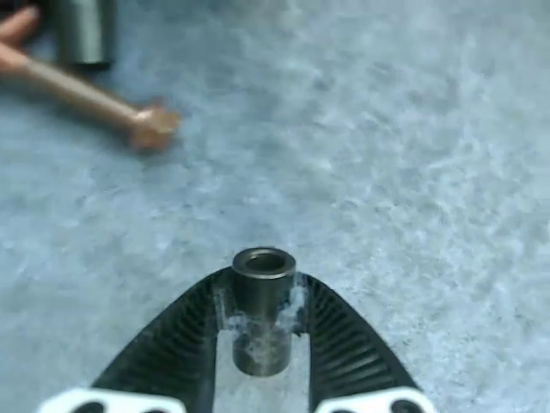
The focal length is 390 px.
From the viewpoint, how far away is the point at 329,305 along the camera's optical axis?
107mm

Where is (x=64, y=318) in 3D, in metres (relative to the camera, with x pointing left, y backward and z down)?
(0.085, -0.149, 0.043)

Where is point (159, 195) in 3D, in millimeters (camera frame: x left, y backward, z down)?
(46, -141, -4)

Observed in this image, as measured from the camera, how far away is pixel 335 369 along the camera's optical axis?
0.280 feet

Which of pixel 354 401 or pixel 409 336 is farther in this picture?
pixel 409 336

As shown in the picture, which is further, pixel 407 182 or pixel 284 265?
pixel 407 182

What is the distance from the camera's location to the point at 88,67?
124 mm

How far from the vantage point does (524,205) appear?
0.475ft

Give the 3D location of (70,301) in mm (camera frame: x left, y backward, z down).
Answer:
(81, -148, 36)

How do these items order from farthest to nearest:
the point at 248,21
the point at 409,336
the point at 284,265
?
the point at 409,336 → the point at 248,21 → the point at 284,265

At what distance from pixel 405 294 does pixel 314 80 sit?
87mm

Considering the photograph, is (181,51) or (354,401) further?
(181,51)

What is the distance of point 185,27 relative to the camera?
0.424 feet

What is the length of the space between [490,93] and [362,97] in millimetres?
45

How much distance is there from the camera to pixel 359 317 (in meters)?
0.101

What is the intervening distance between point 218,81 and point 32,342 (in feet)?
0.405

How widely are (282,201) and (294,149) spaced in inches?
0.77

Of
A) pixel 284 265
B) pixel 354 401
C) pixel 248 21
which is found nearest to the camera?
pixel 354 401

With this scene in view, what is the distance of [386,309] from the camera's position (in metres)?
0.152

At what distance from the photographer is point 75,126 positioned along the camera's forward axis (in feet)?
0.443

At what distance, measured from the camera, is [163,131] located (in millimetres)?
126

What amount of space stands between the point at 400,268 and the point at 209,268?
0.073 metres

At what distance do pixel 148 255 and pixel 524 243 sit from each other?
0.142m
